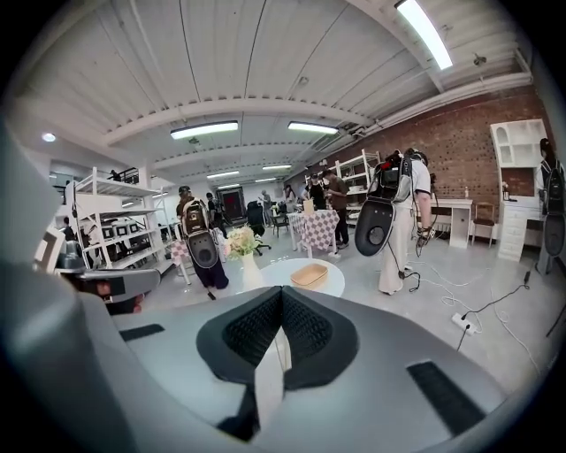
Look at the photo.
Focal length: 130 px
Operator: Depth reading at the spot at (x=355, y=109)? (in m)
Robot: 2.17 m
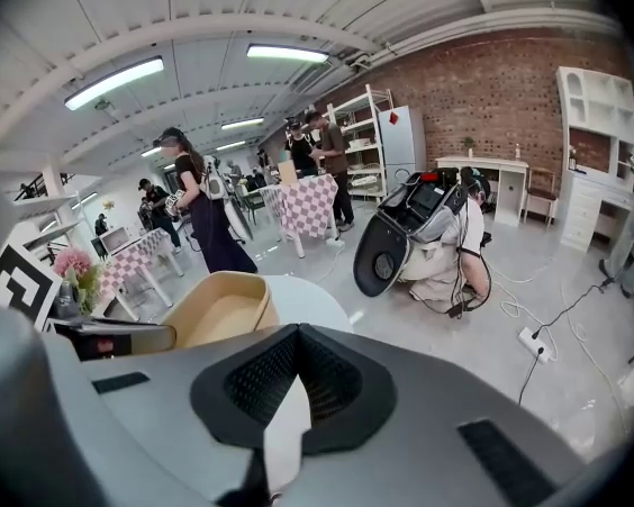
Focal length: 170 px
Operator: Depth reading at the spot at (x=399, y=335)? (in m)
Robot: 0.91 m
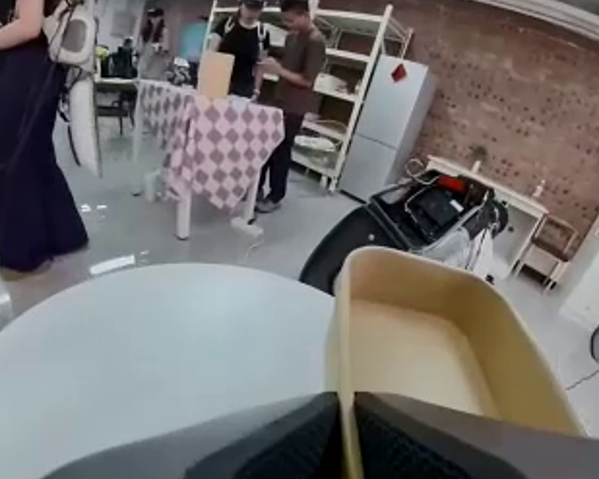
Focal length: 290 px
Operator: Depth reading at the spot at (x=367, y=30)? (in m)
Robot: 2.83 m
